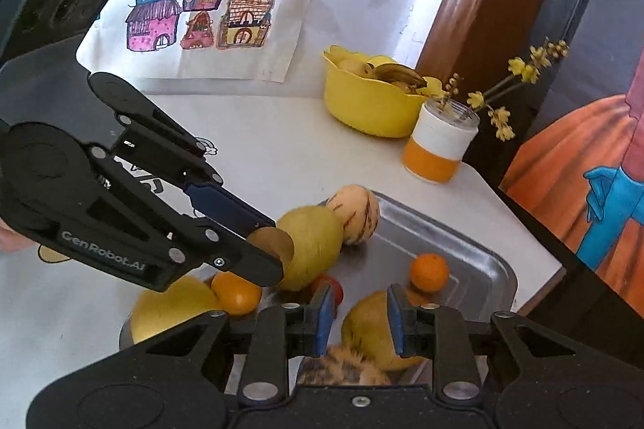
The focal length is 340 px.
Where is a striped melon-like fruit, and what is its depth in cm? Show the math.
Location: (353, 203)
Edge pixels: (344, 187), (368, 238)
Size in pixels = √((368 - 344)² + (238 - 187)²) = 56 px
Real size ≈ 4.9 cm
Depth = focal length × real size / size in pixels = 340 × 4.9 / 56 = 29.8 cm
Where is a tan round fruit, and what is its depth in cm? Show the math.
Location: (315, 230)
Edge pixels: (309, 206), (310, 282)
Size in pixels = √((310 - 309)² + (282 - 206)²) = 76 px
Real size ≈ 5.6 cm
Depth = focal length × real size / size in pixels = 340 × 5.6 / 76 = 25.1 cm
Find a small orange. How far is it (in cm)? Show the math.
Location: (430, 269)
Edge pixels: (409, 273), (449, 273)
Size in pixels = 449 - 409 = 40 px
Real size ≈ 3.3 cm
Depth = focal length × real size / size in pixels = 340 × 3.3 / 40 = 28.1 cm
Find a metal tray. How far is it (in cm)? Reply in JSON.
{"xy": [480, 287], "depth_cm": 30.1}
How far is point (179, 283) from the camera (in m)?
0.161
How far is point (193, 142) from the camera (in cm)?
18.1
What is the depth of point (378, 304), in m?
0.203
